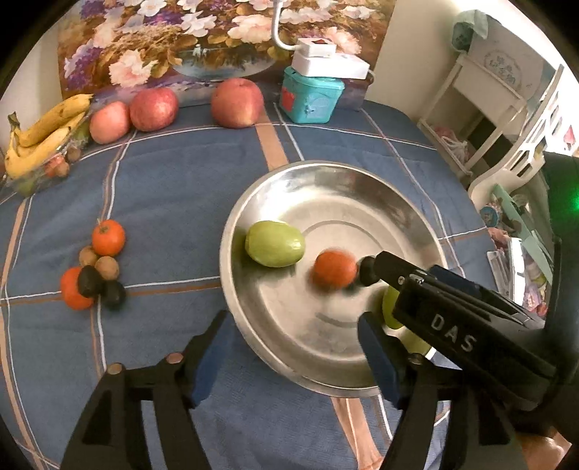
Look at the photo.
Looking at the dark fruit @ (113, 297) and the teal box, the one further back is the teal box.
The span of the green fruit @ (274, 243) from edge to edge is 2 in.
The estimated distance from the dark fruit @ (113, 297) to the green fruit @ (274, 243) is 6 in.
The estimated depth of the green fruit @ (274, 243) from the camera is 7 in.
